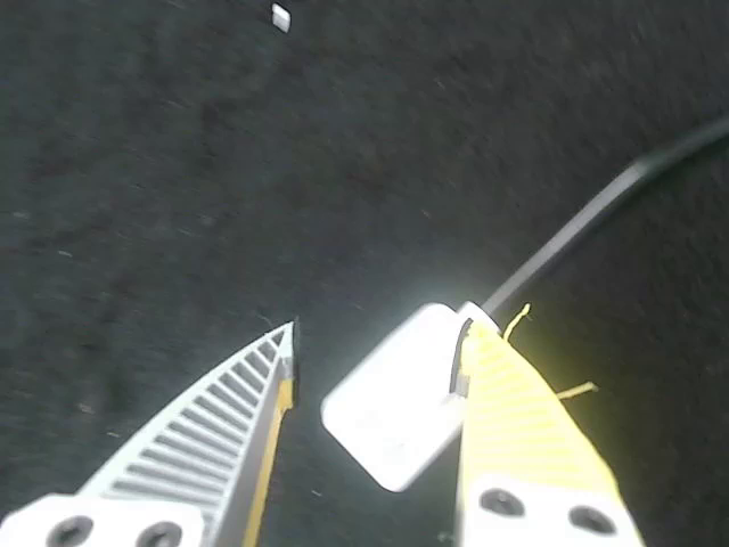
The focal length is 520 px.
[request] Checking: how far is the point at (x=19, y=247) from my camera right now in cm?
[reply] Looks like 16.6 centimetres.
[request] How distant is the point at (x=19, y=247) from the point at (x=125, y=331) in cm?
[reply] Looks like 4.4 centimetres.
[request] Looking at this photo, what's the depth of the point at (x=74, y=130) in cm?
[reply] About 16.7 centimetres from the camera.
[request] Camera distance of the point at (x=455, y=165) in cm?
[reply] 16.4 centimetres, roughly.
